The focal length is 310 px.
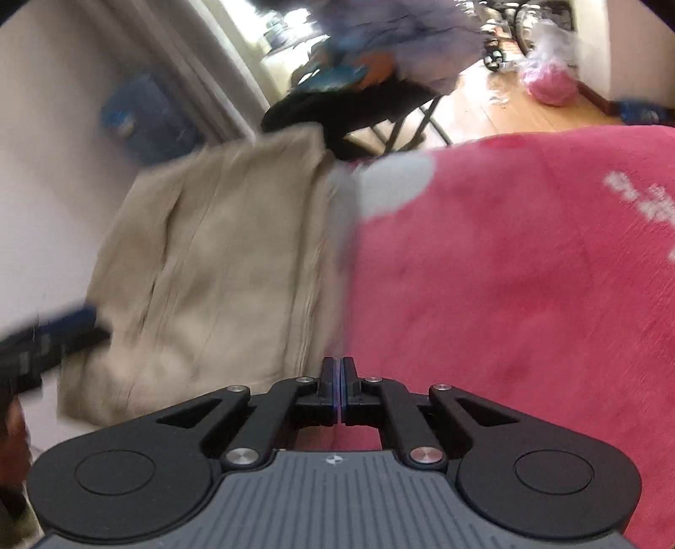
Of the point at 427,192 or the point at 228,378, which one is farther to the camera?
the point at 427,192

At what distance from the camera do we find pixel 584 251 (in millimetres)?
158

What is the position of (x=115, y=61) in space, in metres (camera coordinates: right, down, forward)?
(-0.850, -0.885, 0.747)

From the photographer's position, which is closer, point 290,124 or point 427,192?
point 427,192

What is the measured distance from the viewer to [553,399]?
0.129m

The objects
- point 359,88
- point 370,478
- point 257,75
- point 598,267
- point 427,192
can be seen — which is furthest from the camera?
point 257,75

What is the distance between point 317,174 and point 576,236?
0.577 ft

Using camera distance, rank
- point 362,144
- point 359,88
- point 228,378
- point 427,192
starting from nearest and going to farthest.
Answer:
point 228,378 → point 427,192 → point 359,88 → point 362,144

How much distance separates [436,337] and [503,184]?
0.432 feet

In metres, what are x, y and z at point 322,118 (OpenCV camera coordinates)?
(-0.028, -0.378, 0.626)

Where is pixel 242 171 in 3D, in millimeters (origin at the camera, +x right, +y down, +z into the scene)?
(-59, -76, 187)

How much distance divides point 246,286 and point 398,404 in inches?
3.85

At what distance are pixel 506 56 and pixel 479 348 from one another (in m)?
1.859

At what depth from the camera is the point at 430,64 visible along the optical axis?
53.7 centimetres

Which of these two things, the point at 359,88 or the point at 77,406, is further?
the point at 359,88

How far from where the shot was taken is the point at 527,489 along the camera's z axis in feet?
0.136

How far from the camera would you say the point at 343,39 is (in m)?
0.616

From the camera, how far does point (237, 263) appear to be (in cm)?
15.6

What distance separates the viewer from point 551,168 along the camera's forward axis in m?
0.196

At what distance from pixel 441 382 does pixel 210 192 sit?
0.183 meters

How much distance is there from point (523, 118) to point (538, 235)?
1.191m

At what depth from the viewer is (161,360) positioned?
0.137m

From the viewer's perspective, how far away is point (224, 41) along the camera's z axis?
2.642 feet
